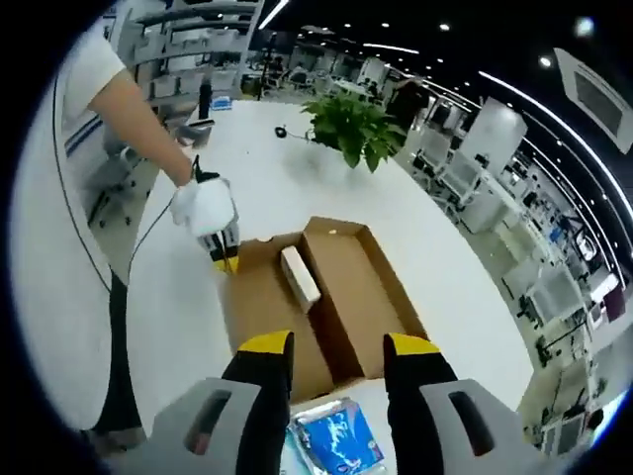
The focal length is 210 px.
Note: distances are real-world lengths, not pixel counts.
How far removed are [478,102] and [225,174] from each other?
625.1 cm

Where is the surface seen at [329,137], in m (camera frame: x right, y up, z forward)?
(-0.005, 0.345, 0.625)

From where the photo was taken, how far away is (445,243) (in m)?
0.75

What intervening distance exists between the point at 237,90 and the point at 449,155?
3.02 m

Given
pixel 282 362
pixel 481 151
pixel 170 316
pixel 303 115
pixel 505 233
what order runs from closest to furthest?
pixel 282 362 < pixel 170 316 < pixel 303 115 < pixel 505 233 < pixel 481 151

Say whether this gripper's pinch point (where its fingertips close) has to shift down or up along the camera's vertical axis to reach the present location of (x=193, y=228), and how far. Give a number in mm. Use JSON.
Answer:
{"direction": "up", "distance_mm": 73}

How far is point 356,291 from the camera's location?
39.0 centimetres

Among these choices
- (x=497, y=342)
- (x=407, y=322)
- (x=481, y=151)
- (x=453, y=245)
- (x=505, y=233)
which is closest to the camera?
(x=407, y=322)

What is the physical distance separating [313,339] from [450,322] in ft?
1.31

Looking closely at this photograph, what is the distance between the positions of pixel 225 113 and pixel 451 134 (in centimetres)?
567.4

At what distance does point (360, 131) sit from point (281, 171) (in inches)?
12.48

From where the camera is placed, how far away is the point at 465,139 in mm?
4103

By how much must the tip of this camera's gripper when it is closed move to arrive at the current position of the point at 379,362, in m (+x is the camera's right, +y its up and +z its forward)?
(0.068, -0.145, 0.171)

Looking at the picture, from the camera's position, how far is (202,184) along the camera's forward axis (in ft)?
0.76

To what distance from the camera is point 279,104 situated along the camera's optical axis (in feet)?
4.48

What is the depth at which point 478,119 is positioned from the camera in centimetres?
361.2

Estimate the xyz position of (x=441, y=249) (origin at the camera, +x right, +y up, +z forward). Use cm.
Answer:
(41.5, -3.0, 71.1)

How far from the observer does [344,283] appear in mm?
386

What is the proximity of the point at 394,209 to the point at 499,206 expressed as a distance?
8.504 ft

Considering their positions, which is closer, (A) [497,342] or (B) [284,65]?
(A) [497,342]

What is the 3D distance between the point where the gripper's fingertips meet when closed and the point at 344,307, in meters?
0.23

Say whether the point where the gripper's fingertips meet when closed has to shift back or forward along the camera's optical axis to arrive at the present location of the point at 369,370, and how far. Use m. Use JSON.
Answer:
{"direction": "forward", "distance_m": 0.148}

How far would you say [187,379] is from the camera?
235 millimetres

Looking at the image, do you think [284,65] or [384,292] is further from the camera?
[284,65]

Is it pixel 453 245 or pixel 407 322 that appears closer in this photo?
pixel 407 322

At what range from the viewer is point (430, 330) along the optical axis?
1.518 feet

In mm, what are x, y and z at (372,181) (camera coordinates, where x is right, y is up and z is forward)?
(177, 261, 867)
